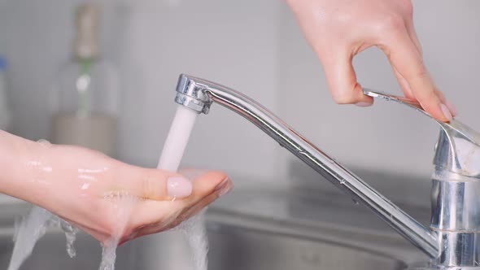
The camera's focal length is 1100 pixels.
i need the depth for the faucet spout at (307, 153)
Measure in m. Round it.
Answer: 0.78
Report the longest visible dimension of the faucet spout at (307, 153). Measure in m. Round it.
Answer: 0.22
